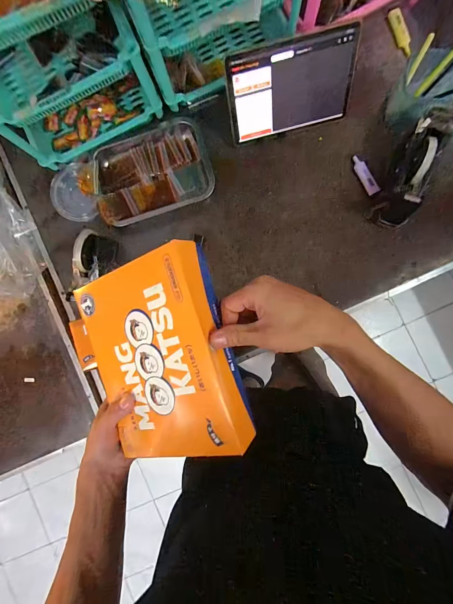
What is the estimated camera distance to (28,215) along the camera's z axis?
69.5 centimetres

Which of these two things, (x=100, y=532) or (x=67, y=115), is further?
(x=67, y=115)

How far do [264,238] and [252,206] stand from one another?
3.05 inches

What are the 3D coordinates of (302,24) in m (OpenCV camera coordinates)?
(0.151, -0.551, 0.566)

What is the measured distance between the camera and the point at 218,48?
0.65 metres

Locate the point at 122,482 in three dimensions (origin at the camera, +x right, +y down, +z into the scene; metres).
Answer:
(-0.138, 0.239, 0.379)

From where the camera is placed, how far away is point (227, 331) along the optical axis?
294 millimetres

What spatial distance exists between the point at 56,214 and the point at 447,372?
1710 millimetres

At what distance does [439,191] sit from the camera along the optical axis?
2.129ft

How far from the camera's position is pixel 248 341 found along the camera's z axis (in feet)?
0.94

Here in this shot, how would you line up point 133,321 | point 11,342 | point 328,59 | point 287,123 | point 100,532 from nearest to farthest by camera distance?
point 133,321, point 100,532, point 328,59, point 287,123, point 11,342

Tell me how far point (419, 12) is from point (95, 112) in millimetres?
738

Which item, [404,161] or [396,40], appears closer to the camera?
[404,161]

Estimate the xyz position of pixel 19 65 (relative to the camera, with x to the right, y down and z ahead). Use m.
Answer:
(-0.394, -0.450, 0.543)

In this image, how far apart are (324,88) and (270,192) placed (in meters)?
0.22

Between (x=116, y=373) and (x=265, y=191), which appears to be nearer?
(x=116, y=373)

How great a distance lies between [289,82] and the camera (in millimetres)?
559

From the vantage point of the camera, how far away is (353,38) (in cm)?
51.4

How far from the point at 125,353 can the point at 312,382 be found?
0.37 m

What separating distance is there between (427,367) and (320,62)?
135.5cm

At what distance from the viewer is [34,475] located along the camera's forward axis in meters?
1.57

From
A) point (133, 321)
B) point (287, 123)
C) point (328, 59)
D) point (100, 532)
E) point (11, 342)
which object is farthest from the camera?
point (11, 342)

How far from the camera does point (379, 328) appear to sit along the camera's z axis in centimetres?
143.8
